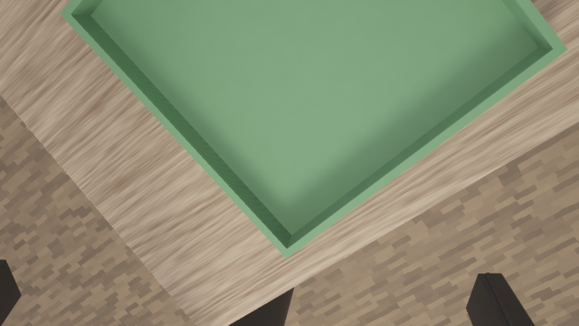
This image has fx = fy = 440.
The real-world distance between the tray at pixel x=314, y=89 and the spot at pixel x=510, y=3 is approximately 0.142 m.
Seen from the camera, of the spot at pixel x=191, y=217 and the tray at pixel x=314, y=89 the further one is the spot at pixel x=191, y=217.
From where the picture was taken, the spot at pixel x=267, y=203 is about 0.365 m away.
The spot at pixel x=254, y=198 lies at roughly 0.360 m from the camera.
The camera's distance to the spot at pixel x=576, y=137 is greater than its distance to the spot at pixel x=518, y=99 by 0.885 m.
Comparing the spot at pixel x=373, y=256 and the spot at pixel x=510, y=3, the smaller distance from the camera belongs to the spot at pixel x=510, y=3.
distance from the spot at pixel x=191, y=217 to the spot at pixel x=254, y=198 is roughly 0.065 m
